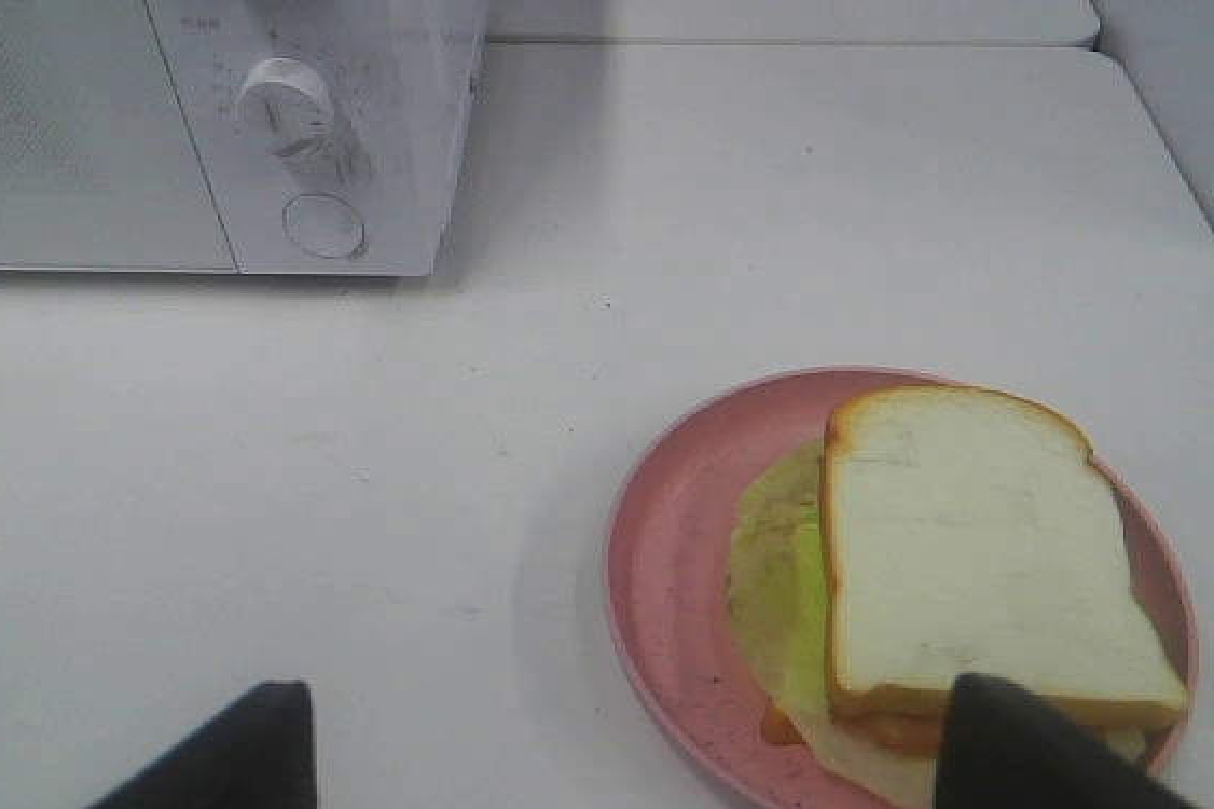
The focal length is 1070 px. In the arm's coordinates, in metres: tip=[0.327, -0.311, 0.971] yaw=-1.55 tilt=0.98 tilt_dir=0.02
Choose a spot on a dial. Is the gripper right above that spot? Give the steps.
Dial: pixel (285, 102)
Where the gripper would land: below the picture
Gap right in the picture ≈ -0.127 m
Gap up in the picture ≈ 0.323 m
Picture right, in the arm's axes = (cos(yaw), sin(yaw)) = (cos(-1.55), sin(-1.55)) = (0.021, -1.000)
Picture up, in the arm's axes = (-sin(yaw), cos(yaw)) = (1.000, 0.021)
Move = gap right · picture right + gap up · picture up = -0.127 · (0.021, -1.000) + 0.323 · (1.000, 0.021) = (0.320, 0.134) m
New position = tip + move = (0.327, -0.311) + (0.320, 0.134) = (0.647, -0.177) m
Distance to move = √(0.320² + 0.134²) = 0.347 m
Lined up (within 0.02 m)? 0.347 ≥ 0.02, so no
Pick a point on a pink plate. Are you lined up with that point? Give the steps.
Pink plate: pixel (673, 516)
Where the gripper would land: below the picture
Gap right in the picture ≈ 0.027 m
Gap up in the picture ≈ 0.195 m
Picture right, in the arm's axes = (cos(yaw), sin(yaw)) = (cos(-1.55), sin(-1.55)) = (0.021, -1.000)
Picture up, in the arm's axes = (-sin(yaw), cos(yaw)) = (1.000, 0.021)
Move = gap right · picture right + gap up · picture up = 0.027 · (0.021, -1.000) + 0.195 · (1.000, 0.021) = (0.196, -0.023) m
New position = tip + move = (0.327, -0.311) + (0.196, -0.023) = (0.523, -0.334) m
Distance to move = √(0.196² + (-0.023)²) = 0.197 m
Lined up (within 0.02 m)? 0.197 ≥ 0.02, so no
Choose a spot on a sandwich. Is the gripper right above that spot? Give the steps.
Sandwich: pixel (941, 540)
Where the gripper would land: below the picture
Gap right in the picture ≈ 0.115 m
Gap up in the picture ≈ 0.154 m
Picture right, in the arm's axes = (cos(yaw), sin(yaw)) = (cos(-1.55), sin(-1.55)) = (0.021, -1.000)
Picture up, in the arm's axes = (-sin(yaw), cos(yaw)) = (1.000, 0.021)
Move = gap right · picture right + gap up · picture up = 0.115 · (0.021, -1.000) + 0.154 · (1.000, 0.021) = (0.156, -0.112) m
New position = tip + move = (0.327, -0.311) + (0.156, -0.112) = (0.483, -0.423) m
Distance to move = √(0.156² + (-0.112)²) = 0.192 m
Lined up (within 0.02 m)? 0.192 ≥ 0.02, so no
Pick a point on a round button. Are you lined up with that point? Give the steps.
Round button: pixel (322, 225)
Where the gripper would land: below the picture
Gap right in the picture ≈ -0.130 m
Gap up in the picture ≈ 0.336 m
Picture right, in the arm's axes = (cos(yaw), sin(yaw)) = (cos(-1.55), sin(-1.55)) = (0.021, -1.000)
Picture up, in the arm's axes = (-sin(yaw), cos(yaw)) = (1.000, 0.021)
Move = gap right · picture right + gap up · picture up = -0.130 · (0.021, -1.000) + 0.336 · (1.000, 0.021) = (0.333, 0.137) m
New position = tip + move = (0.327, -0.311) + (0.333, 0.137) = (0.660, -0.174) m
Distance to move = √(0.333² + 0.137²) = 0.360 m
Lined up (within 0.02 m)? 0.360 ≥ 0.02, so no
